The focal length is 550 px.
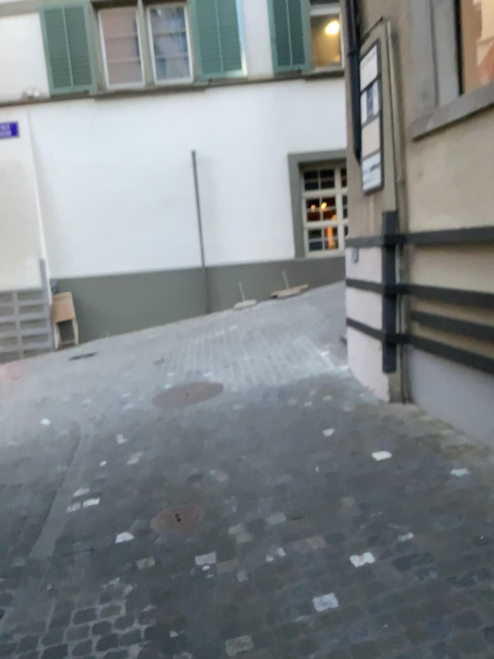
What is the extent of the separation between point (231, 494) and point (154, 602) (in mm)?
860

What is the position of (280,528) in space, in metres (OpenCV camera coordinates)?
(0.16, 0.97, 2.62)

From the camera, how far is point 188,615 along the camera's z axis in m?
2.13

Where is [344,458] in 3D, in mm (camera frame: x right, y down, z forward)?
(574, 789, 3209)

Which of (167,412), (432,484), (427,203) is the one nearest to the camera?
(432,484)

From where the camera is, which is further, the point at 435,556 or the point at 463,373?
the point at 463,373

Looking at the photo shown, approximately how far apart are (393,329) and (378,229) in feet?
2.52

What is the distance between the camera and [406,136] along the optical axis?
3709 millimetres

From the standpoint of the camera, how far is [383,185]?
4.04 meters

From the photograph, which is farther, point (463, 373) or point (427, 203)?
point (427, 203)

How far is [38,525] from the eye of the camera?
2977 mm

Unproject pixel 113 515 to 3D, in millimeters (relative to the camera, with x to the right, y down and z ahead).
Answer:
(-720, 1045, 3000)

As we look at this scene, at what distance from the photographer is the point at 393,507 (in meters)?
2.63

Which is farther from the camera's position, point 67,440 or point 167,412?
point 167,412

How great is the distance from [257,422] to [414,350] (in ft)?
4.08

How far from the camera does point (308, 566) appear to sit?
2301 millimetres

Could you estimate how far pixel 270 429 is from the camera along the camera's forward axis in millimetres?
3840

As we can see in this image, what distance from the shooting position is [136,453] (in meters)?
3.81

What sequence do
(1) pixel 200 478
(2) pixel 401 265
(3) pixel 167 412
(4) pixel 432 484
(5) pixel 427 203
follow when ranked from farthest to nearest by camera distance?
(3) pixel 167 412
(2) pixel 401 265
(5) pixel 427 203
(1) pixel 200 478
(4) pixel 432 484

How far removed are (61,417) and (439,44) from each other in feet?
13.1

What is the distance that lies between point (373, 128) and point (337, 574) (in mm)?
2962

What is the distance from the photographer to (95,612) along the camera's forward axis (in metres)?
2.22

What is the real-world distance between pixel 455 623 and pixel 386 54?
3.46 metres
